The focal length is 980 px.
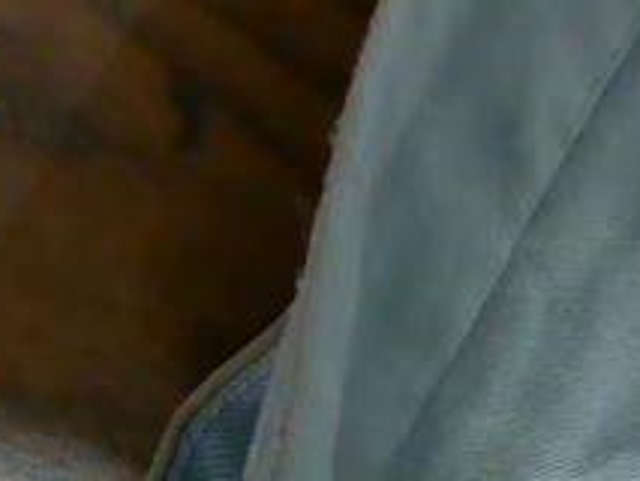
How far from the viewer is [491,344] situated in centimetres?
12.1

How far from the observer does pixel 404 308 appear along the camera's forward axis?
0.12 meters

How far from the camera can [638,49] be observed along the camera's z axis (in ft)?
0.39

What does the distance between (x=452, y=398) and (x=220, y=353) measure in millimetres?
30

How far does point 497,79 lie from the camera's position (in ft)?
0.37

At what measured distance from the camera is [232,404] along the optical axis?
0.360 feet

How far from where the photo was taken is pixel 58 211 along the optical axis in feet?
0.32

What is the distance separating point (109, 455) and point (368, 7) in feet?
0.18

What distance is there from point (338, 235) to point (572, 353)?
3.9 cm

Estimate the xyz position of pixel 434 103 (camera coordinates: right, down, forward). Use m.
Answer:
(0.012, -0.015, 0.111)

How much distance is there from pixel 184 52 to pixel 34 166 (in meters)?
0.02

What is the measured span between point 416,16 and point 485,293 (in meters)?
0.03

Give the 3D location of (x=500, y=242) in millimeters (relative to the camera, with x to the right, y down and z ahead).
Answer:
(21, 1, 119)

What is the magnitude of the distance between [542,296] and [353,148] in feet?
0.11

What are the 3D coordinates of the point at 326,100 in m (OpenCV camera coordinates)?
(0.000, -0.014, 0.106)

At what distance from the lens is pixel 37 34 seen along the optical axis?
0.307ft

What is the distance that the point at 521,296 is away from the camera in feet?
0.40

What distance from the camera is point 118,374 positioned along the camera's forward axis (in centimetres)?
10.5
